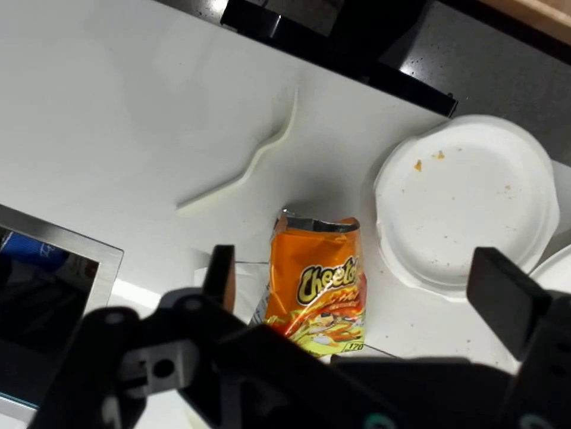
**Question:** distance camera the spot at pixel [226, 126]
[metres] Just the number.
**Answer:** 0.355

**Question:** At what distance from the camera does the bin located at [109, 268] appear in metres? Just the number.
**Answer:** 0.373

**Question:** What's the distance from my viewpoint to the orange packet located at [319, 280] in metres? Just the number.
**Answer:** 0.296

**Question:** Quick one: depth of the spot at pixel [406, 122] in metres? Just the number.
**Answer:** 0.356

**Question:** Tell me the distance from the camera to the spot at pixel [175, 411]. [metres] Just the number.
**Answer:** 0.393

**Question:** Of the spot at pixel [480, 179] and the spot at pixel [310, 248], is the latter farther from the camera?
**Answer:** No.

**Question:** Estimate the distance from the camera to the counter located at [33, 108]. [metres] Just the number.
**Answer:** 0.352

